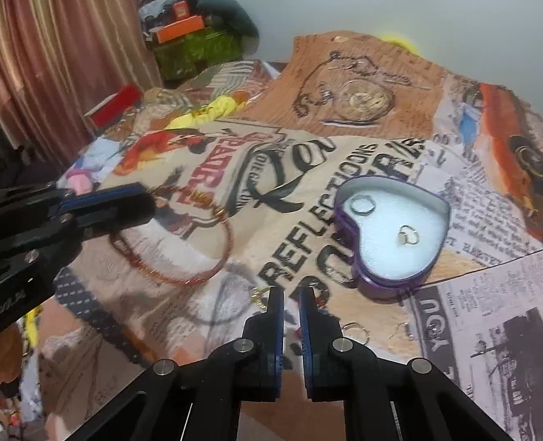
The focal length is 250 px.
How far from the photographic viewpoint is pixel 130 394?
52 mm

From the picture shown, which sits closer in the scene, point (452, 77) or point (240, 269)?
point (240, 269)

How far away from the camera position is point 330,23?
108.2 centimetres

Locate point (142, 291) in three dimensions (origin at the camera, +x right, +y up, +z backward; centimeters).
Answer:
(-11.5, -6.1, -19.9)

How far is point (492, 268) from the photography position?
16.3 centimetres

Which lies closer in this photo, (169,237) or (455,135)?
(169,237)

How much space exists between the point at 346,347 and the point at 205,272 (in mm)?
144

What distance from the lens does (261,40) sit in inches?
55.14

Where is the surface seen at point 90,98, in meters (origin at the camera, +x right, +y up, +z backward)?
(-1.203, 0.818, -1.218)

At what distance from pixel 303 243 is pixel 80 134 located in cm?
175.8

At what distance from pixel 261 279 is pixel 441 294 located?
14.4 cm

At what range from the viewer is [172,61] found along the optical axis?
1325mm

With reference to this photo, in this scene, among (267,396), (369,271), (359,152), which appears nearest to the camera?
(267,396)

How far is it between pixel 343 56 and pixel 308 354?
2.025ft

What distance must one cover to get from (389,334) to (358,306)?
0.106 feet

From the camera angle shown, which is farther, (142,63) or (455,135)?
(142,63)

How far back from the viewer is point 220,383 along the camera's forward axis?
0.061 m

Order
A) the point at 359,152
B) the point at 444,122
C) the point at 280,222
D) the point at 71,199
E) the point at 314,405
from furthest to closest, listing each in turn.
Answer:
the point at 444,122
the point at 359,152
the point at 280,222
the point at 314,405
the point at 71,199

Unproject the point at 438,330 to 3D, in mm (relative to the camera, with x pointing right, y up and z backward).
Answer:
(121, -79, -143)

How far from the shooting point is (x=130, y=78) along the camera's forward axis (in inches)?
53.67

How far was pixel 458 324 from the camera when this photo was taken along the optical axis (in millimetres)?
142

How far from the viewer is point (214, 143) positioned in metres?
0.326

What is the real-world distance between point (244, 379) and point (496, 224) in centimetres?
26.7
